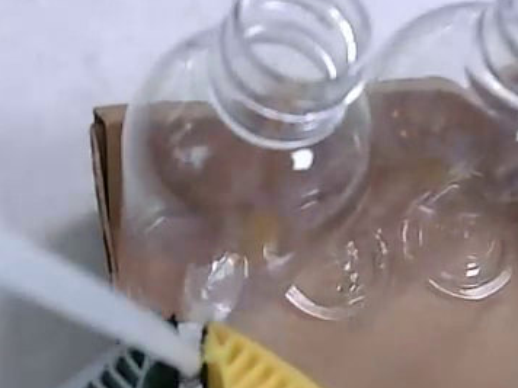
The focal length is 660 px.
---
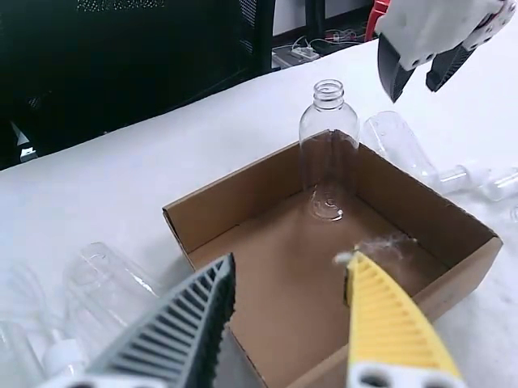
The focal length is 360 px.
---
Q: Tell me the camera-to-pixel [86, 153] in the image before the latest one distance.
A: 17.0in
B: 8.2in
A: B
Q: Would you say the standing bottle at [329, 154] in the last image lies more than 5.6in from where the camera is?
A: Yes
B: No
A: A
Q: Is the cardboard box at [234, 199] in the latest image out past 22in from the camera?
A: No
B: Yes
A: A
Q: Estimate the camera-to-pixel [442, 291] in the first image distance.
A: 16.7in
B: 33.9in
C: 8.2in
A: C
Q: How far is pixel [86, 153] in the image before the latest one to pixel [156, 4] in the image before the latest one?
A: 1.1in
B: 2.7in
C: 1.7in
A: B
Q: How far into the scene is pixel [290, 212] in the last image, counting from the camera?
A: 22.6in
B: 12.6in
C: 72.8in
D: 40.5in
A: B
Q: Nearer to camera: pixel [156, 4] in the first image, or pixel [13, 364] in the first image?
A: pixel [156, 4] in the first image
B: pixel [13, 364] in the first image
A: B
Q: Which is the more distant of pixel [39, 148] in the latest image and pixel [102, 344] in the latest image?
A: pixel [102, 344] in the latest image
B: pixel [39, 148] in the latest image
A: B
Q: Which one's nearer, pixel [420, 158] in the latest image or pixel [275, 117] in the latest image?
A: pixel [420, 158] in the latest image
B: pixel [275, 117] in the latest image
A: A
